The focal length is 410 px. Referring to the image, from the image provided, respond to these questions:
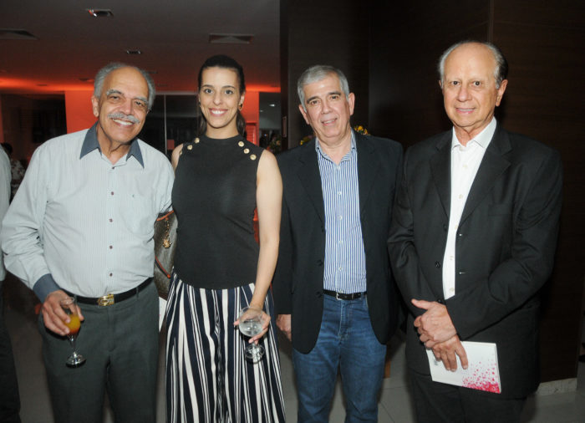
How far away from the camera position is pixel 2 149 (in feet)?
7.38

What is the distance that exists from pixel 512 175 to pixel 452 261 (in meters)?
0.38

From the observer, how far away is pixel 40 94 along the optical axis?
15.9m

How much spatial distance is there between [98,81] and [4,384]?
5.91ft

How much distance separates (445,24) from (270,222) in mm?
2263

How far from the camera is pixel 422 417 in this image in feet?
5.64

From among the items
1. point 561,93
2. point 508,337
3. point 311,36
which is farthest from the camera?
point 311,36

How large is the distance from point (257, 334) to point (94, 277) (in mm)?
727

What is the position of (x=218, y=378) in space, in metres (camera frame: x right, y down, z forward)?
(-0.32, 0.72, 1.78)

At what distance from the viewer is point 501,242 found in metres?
1.50

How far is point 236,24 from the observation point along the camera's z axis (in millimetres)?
6820

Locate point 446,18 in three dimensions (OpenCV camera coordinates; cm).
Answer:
(112, -141, 300)

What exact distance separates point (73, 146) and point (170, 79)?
11.6 metres

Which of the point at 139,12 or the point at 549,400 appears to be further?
the point at 139,12

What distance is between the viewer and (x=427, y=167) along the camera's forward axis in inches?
66.5

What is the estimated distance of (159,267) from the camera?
78.5 inches

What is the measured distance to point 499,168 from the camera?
150 cm

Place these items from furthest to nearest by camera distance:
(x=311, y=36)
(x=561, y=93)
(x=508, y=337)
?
(x=311, y=36) → (x=561, y=93) → (x=508, y=337)

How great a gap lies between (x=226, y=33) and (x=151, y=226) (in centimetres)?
639

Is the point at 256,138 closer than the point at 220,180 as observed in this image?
No

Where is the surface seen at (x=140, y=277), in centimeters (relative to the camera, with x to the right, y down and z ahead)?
(-68, 29, 184)

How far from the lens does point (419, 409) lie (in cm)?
173

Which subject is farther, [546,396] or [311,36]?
[311,36]
